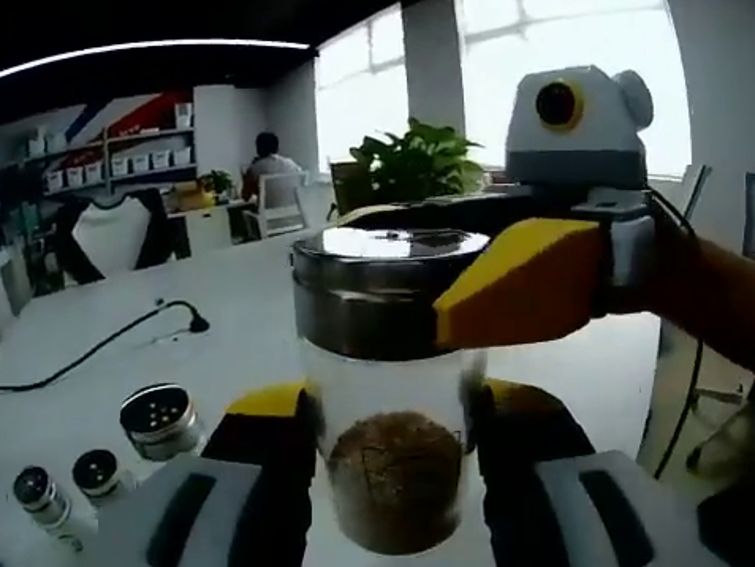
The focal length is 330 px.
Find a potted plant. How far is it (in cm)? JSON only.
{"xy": [410, 162], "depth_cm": 89.5}
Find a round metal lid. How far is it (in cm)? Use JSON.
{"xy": [154, 418], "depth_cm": 13.3}
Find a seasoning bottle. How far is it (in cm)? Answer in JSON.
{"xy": [388, 488], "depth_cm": 7.9}
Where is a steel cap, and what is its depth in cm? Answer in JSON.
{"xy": [356, 296], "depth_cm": 6.9}
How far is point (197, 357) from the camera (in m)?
0.407
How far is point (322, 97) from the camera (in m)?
4.099
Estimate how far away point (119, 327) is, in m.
0.470
